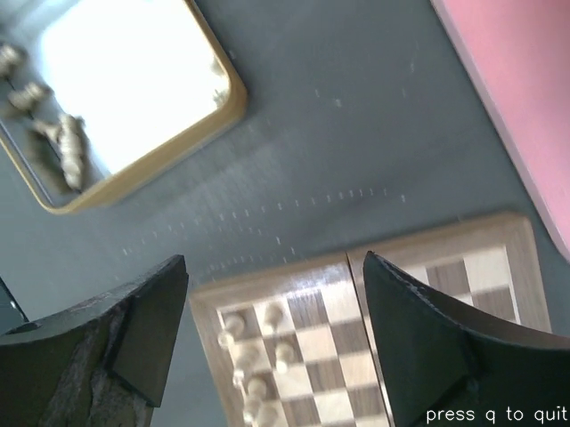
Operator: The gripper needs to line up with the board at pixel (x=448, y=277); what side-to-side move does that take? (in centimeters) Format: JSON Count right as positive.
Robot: {"right_cm": 13.5}
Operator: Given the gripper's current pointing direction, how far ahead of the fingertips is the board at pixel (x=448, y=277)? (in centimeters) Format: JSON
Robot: {"value_cm": 6.1}
